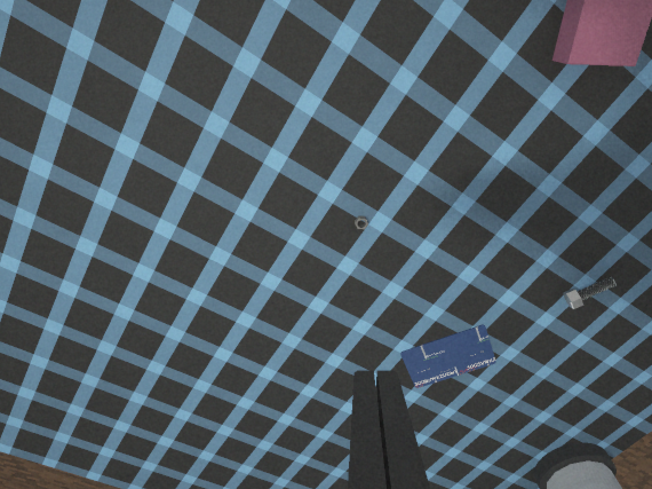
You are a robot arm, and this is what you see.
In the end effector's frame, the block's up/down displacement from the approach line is 8.0 centimeters up.
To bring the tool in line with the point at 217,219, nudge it left.
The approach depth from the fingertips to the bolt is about 24.2 centimeters.
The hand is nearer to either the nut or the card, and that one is the nut.
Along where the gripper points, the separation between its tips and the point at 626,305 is 25.5 centimeters.
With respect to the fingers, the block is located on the right.
